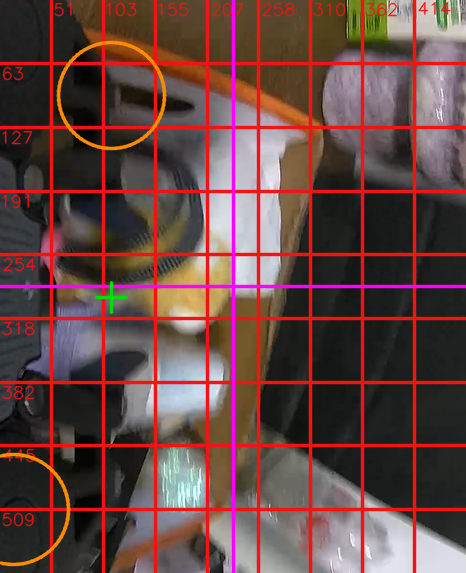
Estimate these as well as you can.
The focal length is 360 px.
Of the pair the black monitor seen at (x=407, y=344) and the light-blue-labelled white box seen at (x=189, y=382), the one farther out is the black monitor.
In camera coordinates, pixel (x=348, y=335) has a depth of 28.9 cm.
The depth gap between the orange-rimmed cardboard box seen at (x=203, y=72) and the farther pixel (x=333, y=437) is 15.4 cm.
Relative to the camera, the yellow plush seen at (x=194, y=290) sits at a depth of 18.9 cm.
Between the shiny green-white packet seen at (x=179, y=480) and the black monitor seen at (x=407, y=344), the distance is 20.8 cm.
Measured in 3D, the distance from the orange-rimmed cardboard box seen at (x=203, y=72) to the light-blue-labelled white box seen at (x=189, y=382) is 16.1 cm.
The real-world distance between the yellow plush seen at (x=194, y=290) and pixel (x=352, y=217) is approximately 16.1 cm.
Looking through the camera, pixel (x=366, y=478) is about 26.5 cm away.
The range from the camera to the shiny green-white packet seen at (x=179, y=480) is 25.9 cm.
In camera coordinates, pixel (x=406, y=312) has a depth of 25.5 cm.
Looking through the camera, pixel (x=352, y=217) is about 28.3 cm away.
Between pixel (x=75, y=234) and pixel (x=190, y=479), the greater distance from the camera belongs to pixel (x=190, y=479).
